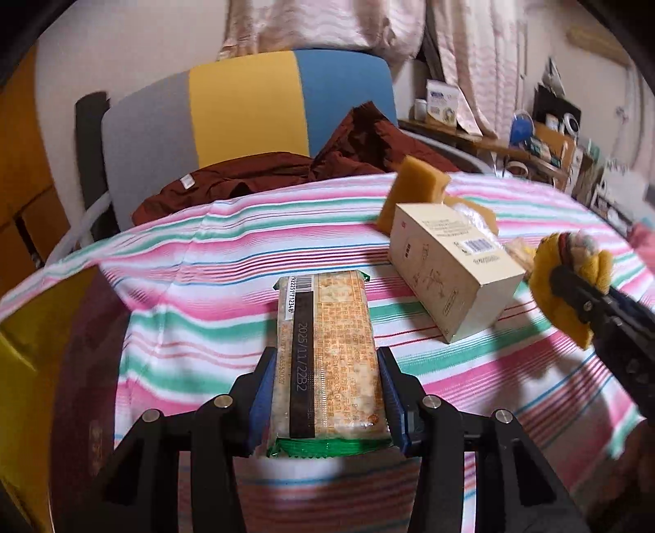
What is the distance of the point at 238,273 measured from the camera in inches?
8.00

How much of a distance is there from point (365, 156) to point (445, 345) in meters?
0.712

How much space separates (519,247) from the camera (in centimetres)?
19.4

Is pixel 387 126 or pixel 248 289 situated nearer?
pixel 248 289

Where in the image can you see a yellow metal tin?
[16,353]

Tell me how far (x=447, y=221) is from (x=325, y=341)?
124 mm

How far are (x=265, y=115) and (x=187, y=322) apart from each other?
0.793 m

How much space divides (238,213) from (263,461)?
10.67 inches

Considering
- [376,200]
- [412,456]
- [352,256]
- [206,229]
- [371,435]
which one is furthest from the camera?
[376,200]

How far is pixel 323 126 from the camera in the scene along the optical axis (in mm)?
748

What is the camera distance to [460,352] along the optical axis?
0.139 m

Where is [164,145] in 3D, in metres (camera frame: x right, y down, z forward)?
(-0.538, -0.470, 0.613)

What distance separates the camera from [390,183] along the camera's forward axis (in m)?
0.349

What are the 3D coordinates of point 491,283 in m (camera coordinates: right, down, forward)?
(0.090, -0.002, 0.115)

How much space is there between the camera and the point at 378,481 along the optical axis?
3.44 inches

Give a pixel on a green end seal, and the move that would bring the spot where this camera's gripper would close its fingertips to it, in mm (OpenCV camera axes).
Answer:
[327,447], offset (1, 28, -48)

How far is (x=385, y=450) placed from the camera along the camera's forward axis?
0.099 meters

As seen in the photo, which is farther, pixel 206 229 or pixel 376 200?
pixel 376 200

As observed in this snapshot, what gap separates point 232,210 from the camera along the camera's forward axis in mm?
303

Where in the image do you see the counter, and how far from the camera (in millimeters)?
(205, 287), 190 millimeters
